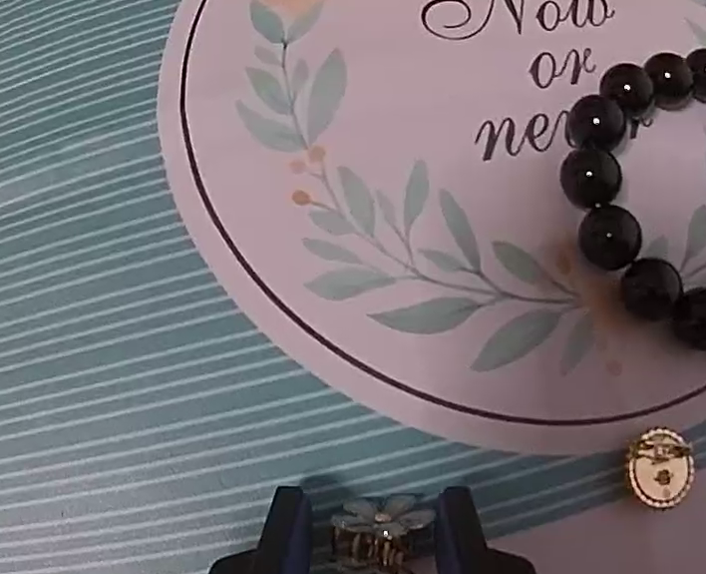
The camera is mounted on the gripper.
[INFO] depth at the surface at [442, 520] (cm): 11
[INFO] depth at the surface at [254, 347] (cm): 14
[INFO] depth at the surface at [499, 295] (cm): 14
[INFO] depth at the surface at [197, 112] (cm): 15
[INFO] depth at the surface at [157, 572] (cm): 12
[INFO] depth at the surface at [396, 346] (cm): 14
